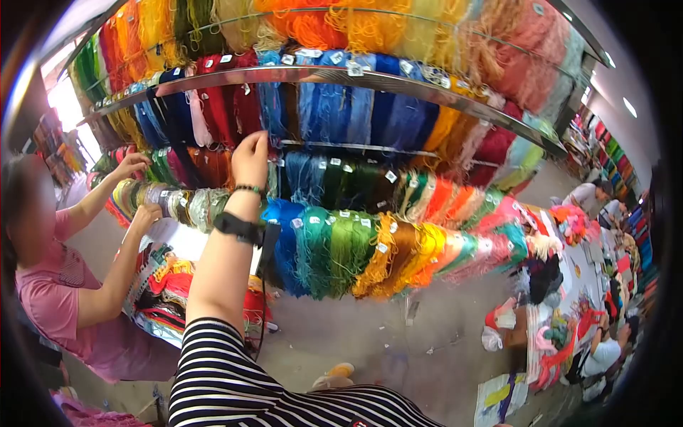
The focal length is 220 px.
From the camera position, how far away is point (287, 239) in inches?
20.63

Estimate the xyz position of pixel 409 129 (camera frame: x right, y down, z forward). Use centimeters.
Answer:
(16.7, -19.0, 43.8)

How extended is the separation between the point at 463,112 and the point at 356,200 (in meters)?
0.388

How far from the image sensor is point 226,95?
1.390ft

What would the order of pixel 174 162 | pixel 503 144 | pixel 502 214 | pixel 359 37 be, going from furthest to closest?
pixel 174 162, pixel 502 214, pixel 503 144, pixel 359 37

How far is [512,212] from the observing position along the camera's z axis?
0.527 meters

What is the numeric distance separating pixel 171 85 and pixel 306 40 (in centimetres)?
81.4

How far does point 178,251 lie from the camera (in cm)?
53.8

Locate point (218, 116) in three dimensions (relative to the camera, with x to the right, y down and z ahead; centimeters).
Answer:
(-30.0, -25.7, 47.0)

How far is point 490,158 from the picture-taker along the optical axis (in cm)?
43.3

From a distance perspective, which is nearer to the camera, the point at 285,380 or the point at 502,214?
the point at 502,214

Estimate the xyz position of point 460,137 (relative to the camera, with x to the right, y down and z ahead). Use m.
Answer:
(0.292, -0.179, 0.421)

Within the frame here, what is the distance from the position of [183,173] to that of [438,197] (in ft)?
2.890

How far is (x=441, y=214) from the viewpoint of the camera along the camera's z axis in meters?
0.631

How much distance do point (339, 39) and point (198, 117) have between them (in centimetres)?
41.4

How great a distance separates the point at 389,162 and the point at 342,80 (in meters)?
0.319

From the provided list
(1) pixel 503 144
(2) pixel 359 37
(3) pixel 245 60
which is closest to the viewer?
(2) pixel 359 37

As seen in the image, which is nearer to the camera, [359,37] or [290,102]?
[359,37]

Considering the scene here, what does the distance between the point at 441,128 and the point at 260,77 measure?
163.6 centimetres

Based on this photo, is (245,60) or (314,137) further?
(314,137)

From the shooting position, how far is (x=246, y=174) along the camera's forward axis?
0.350m

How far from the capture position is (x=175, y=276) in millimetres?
455

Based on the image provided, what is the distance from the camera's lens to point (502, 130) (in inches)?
14.86
